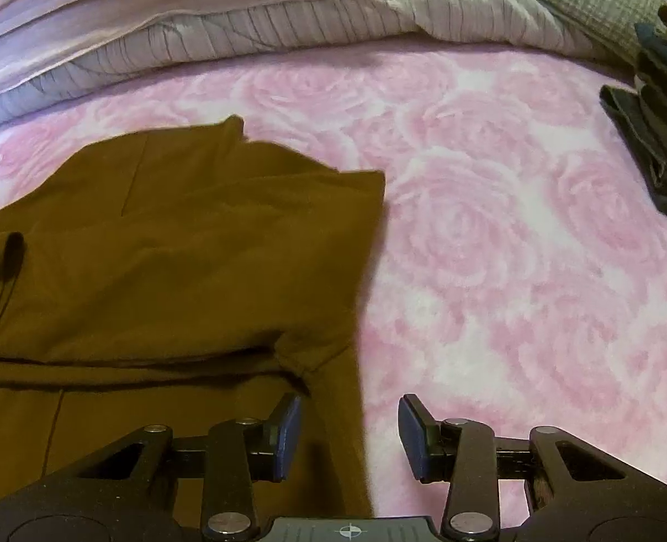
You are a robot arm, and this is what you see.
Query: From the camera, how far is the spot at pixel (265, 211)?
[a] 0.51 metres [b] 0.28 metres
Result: [b]
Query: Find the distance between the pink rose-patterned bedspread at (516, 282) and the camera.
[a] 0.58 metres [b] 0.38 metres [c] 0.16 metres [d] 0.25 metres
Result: [d]
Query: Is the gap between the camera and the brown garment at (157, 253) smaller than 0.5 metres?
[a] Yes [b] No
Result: [a]
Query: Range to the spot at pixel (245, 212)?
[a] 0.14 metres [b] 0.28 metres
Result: [b]
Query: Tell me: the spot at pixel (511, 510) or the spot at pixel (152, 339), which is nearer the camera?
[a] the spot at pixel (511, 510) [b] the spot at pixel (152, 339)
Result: [a]
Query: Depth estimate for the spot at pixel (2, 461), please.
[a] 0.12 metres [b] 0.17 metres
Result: [b]
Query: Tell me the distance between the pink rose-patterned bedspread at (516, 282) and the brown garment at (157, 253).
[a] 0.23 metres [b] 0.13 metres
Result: [a]
